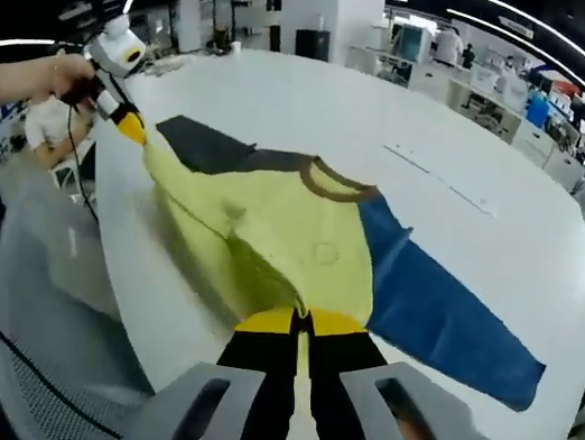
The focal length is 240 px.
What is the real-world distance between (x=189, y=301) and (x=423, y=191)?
409 mm

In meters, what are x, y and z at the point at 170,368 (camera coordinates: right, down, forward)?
(-0.128, 0.157, 0.189)

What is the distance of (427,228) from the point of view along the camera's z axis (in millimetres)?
326

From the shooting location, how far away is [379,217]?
0.332 metres

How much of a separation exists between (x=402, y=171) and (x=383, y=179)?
58 millimetres

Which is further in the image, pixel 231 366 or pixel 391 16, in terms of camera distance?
pixel 391 16

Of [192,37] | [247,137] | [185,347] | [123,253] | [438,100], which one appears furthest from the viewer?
[192,37]

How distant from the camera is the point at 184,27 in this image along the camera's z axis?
5.117 meters

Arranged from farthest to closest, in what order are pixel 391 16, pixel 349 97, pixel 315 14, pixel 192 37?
pixel 192 37, pixel 391 16, pixel 315 14, pixel 349 97

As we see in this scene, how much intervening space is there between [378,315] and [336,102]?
0.621 m

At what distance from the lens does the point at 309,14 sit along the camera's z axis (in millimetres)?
2113

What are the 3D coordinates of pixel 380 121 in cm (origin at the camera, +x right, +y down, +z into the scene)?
(23.7, -26.3, 57.2)

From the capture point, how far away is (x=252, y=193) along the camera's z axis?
0.360 m

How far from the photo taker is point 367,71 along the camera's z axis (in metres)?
2.732

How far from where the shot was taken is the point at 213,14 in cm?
533.3

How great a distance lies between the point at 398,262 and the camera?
0.284 meters

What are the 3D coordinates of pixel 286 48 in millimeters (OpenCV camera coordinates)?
(-111, -2401, 2723)

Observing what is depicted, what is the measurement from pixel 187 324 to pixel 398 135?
583 mm

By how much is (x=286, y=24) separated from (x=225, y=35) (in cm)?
567.1

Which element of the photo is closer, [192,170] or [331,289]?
[331,289]

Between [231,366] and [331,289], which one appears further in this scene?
[331,289]

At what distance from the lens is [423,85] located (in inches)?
69.15

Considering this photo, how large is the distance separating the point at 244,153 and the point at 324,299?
31.1cm
